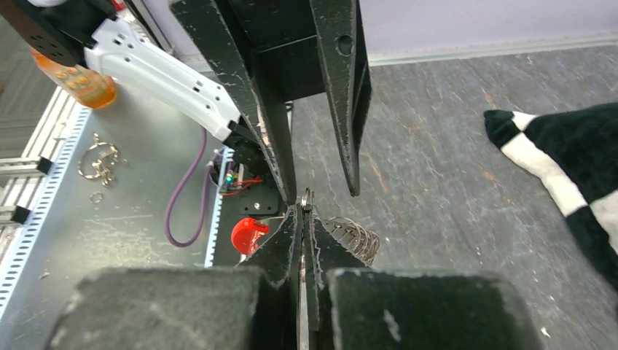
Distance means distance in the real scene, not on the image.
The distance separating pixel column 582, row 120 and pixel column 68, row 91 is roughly 898 millimetres.
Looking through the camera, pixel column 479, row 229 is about 476 millimetres away.
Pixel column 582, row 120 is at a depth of 418 millimetres.
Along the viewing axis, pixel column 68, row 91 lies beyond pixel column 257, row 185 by 93 millimetres.
